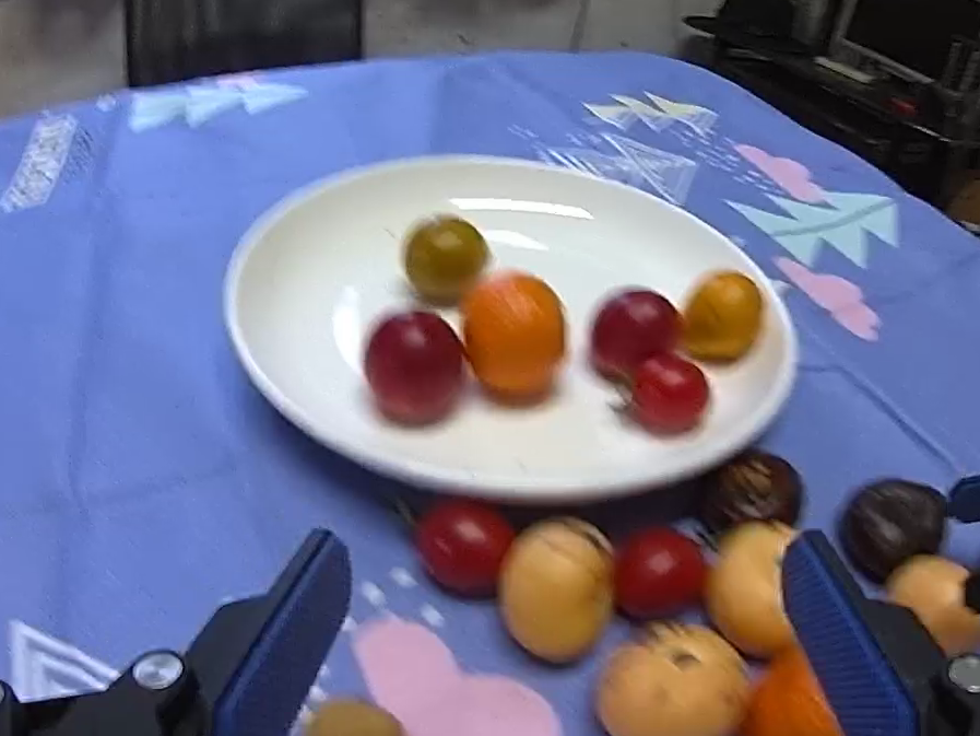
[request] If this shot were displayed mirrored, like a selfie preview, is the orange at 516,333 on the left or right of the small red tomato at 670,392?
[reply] right
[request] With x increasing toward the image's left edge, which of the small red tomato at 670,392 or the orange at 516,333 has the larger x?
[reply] the orange
